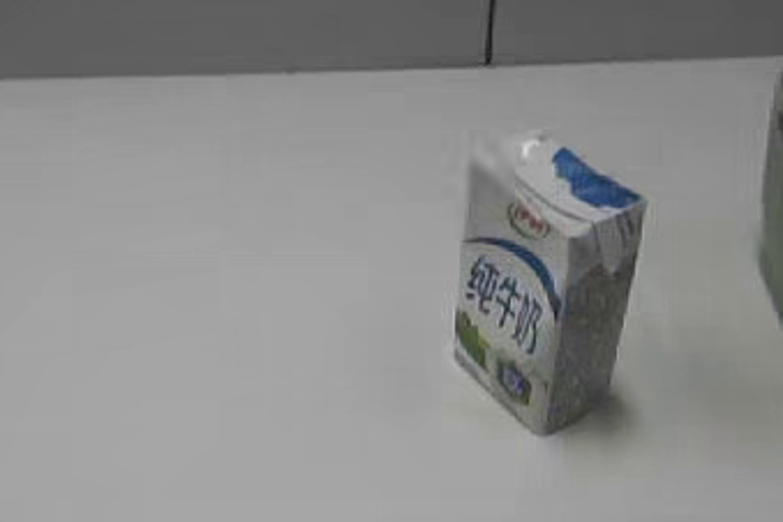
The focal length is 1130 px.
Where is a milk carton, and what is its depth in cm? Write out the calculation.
Pixel: (548, 248)
Endpoints: (517, 417), (565, 147)
Span in pixels = √((565 − 517)² + (417 − 147)²) = 274 px
True span ≈ 11.6 cm
Depth = focal length × true span ÷ span in pixels = 1130 × 11.6 ÷ 274 = 47.8 cm
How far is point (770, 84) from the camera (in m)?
0.71
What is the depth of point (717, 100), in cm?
70.2
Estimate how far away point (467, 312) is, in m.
0.50
